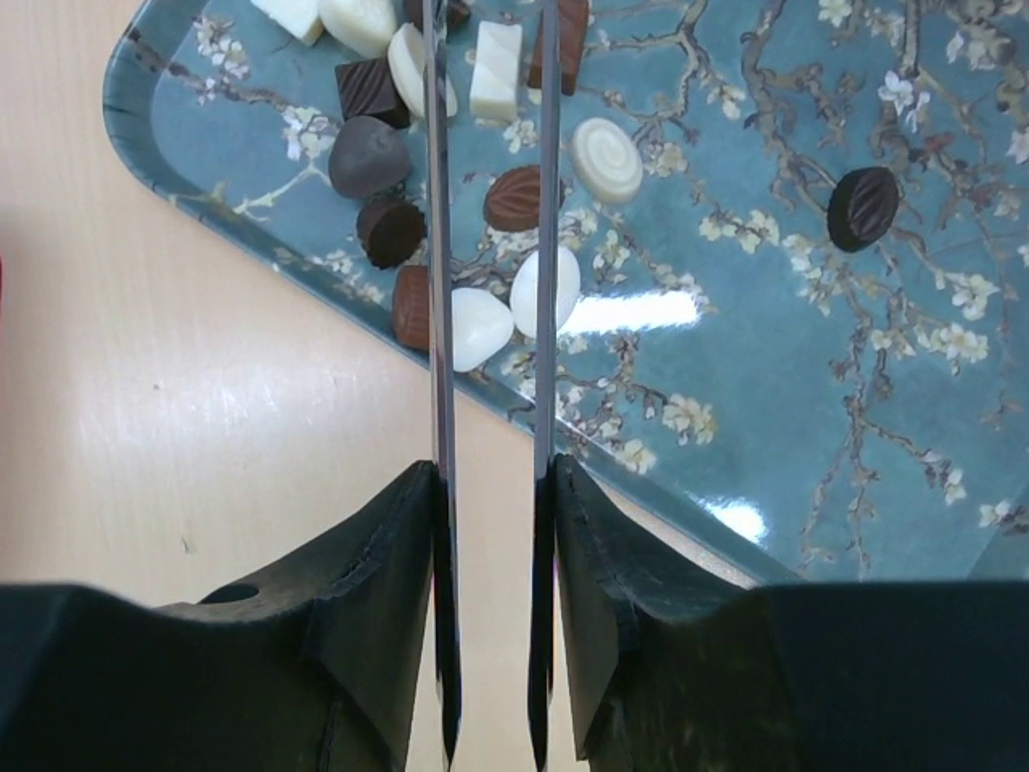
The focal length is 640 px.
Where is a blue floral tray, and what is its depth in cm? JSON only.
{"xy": [809, 402], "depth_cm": 27.9}
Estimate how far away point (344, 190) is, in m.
0.256
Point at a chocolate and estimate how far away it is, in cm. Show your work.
Pixel: (365, 87)
Endpoints: (365, 60), (376, 118)
Apparent span = sqrt((376 - 365)^2 + (118 - 60)^2) = 59 px
Real span ≈ 2.4 cm
Depth = focal length * real span / apparent span = 640 * 2.4 / 59 = 26.0 cm
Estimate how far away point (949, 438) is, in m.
0.281
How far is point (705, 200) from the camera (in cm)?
27.6
